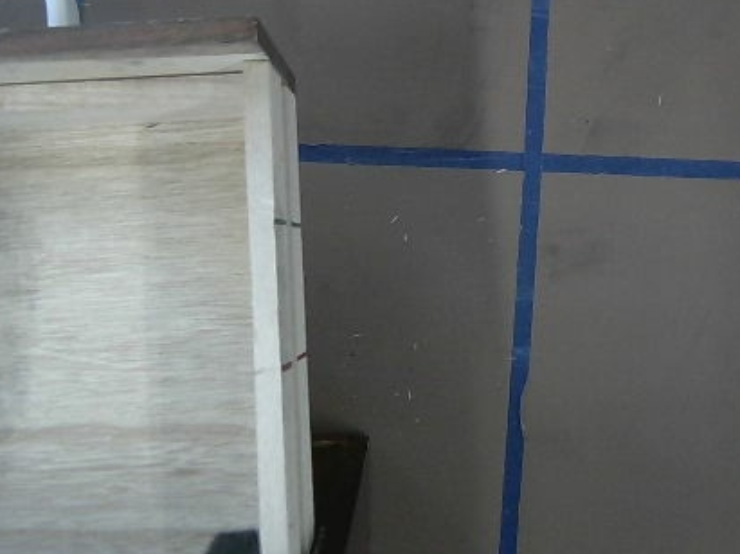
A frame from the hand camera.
| the spot at pixel [231, 258] camera range (cm) | 34.2 |
| nearest pick (the spot at pixel [51, 160], the spot at pixel [407, 294]) | spot at pixel [51, 160] |
| estimated depth of the spot at pixel [72, 150] (cm) | 34.7 |
| distance between the spot at pixel [51, 160] and the spot at pixel [496, 527] (cm) | 30.0 |
| depth of the spot at pixel [413, 54] (cm) | 43.6 |
| depth to the spot at pixel [496, 527] (cm) | 47.1 |
| the spot at pixel [654, 247] depth (cm) | 44.2 |
| spatial distance the spot at pixel [407, 294] to the spot at pixel [231, 258] (cm) | 13.7 |
